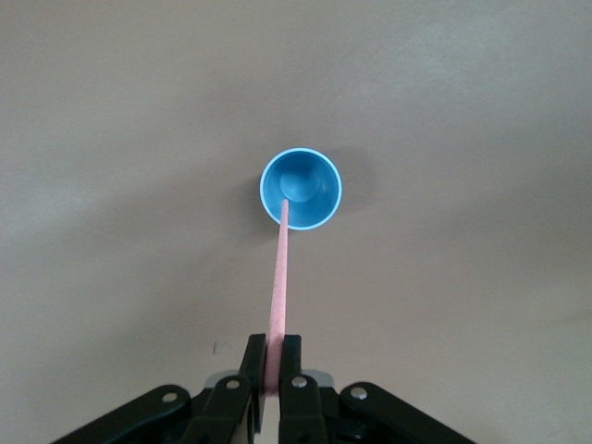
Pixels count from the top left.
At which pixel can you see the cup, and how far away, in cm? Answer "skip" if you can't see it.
(300, 187), 43.5 cm
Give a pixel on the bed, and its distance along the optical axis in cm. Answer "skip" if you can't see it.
skip
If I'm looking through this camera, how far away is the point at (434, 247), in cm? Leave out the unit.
46.1
